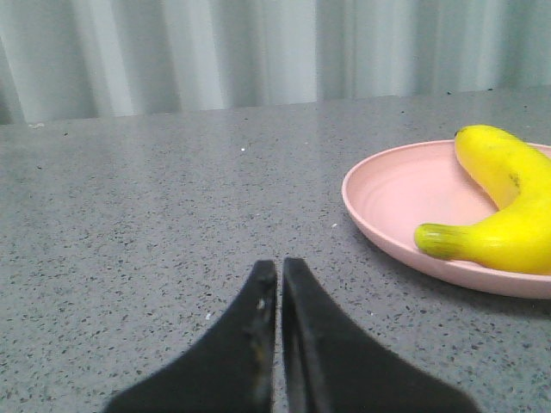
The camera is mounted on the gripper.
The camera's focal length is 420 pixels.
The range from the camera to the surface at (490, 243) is 21.2cm.
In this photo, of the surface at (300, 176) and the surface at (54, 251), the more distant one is the surface at (300, 176).
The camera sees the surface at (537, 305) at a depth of 22.3cm.
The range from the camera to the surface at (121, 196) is 38.6cm.
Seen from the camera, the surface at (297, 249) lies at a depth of 28.6cm.
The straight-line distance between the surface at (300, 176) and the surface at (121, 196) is 16.5cm.
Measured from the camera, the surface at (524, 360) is 19.1cm away.
